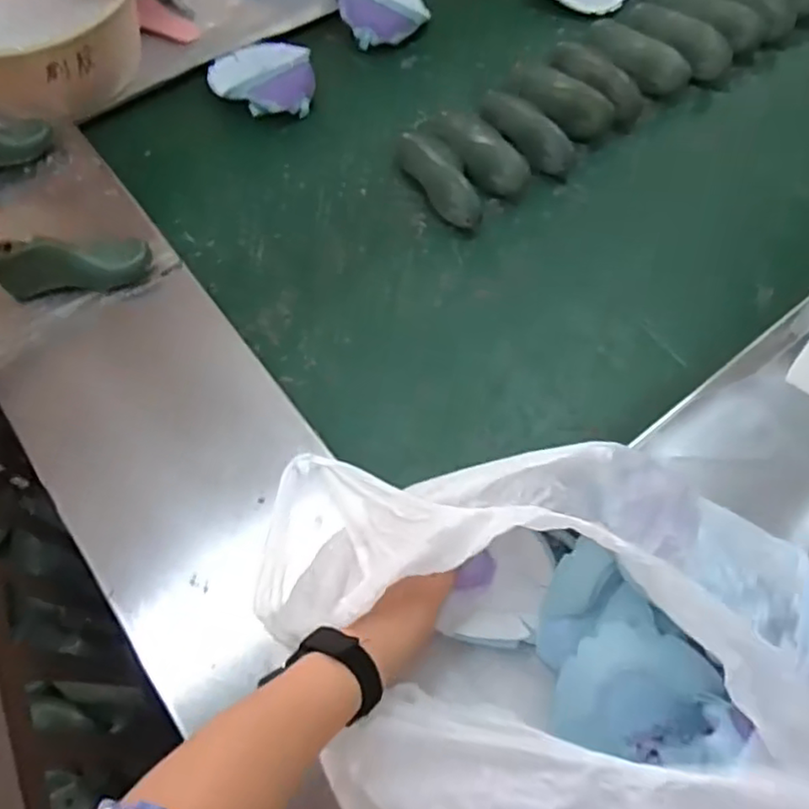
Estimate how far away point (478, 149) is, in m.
0.814
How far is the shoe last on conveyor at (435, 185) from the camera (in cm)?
81.9
